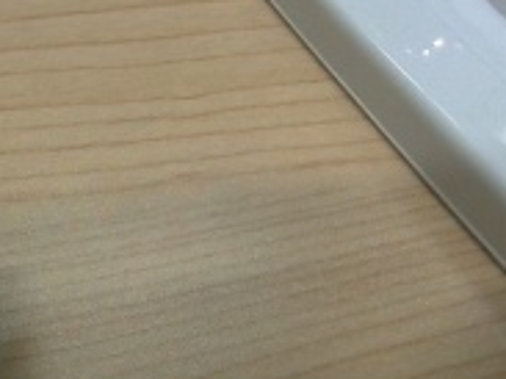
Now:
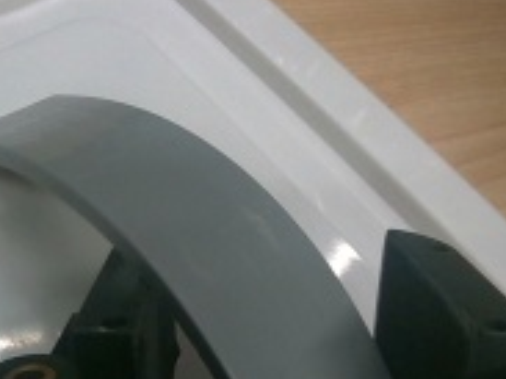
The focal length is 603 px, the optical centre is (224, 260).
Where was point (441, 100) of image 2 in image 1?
out of view
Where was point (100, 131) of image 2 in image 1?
out of view
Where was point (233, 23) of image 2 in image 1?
out of view
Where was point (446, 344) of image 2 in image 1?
on the gripper
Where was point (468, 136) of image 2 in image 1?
out of view
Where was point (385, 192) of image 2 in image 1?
out of view
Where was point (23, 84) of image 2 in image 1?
out of view
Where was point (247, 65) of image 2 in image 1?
out of view
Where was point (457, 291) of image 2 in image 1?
on the gripper
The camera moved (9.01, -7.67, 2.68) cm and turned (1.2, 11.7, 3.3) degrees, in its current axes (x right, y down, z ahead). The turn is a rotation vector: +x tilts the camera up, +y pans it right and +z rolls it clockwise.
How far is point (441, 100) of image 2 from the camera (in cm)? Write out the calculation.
In image 1: out of view, so can't triangulate
Estimated depth ≈ 17.0 cm
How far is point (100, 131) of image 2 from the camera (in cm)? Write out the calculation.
In image 1: out of view, so can't triangulate
Estimated depth ≈ 9.0 cm
